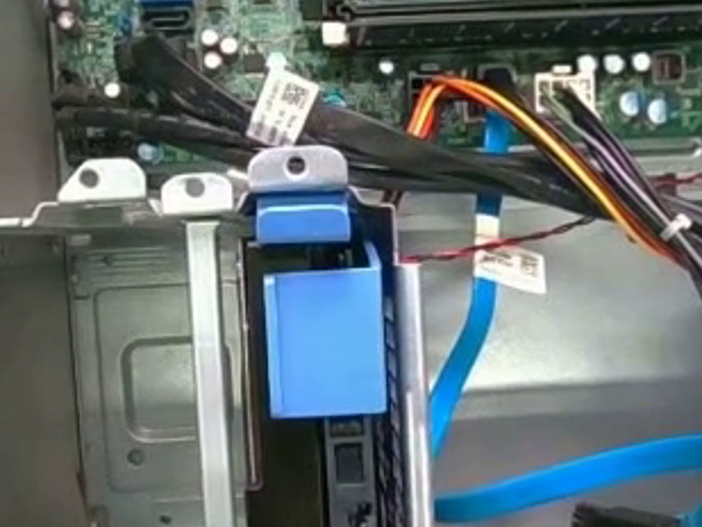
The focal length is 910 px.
Identify whichever of the point at (x=44, y=291) and the disk at pixel (x=323, y=328) lies farther from the camera. the point at (x=44, y=291)
Tell me if the point at (x=119, y=498) is beyond 10 cm from the camera. True or false? true
How far off is the drive cage at pixel (x=126, y=364) from whoever took this picture? A rough figure will do. approximately 31 cm
Tell me the distance between the point at (x=169, y=471) and the point at (x=148, y=221). A rough figure will do. approximately 17 cm
